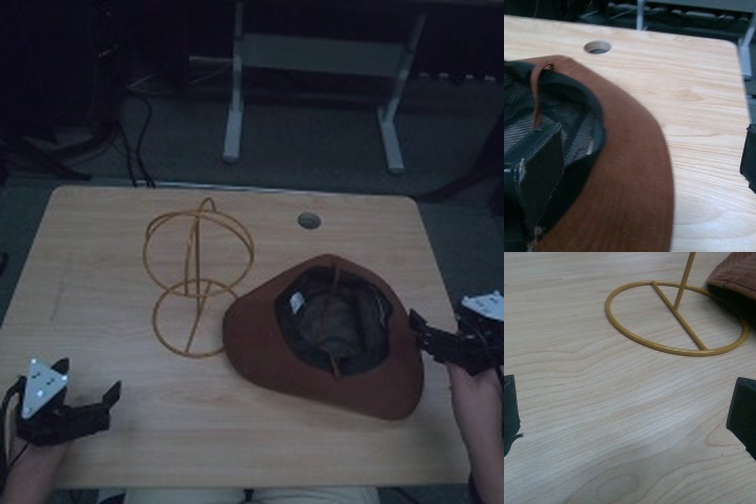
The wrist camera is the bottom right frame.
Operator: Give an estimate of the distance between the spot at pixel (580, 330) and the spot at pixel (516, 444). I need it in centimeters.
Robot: 13.1
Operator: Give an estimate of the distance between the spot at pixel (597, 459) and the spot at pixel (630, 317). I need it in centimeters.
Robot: 16.6
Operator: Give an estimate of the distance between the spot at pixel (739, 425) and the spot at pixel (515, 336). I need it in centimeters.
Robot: 19.5
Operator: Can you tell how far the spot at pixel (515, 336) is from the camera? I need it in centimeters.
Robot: 20.3
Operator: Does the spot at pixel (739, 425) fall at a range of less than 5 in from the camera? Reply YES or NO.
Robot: YES
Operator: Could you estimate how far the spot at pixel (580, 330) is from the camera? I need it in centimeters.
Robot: 22.5
